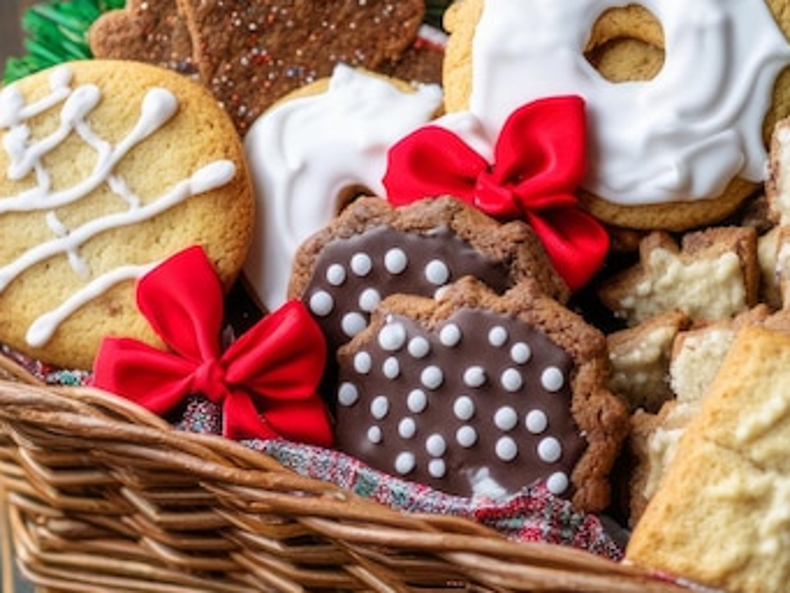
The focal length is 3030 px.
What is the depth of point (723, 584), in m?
0.678
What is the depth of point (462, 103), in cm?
76.0
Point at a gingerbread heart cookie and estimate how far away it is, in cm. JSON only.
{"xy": [272, 5], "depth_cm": 78.5}
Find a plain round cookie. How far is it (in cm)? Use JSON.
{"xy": [638, 56], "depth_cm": 76.7}
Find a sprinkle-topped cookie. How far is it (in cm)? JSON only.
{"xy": [483, 397], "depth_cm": 72.3}
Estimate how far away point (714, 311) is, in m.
0.737
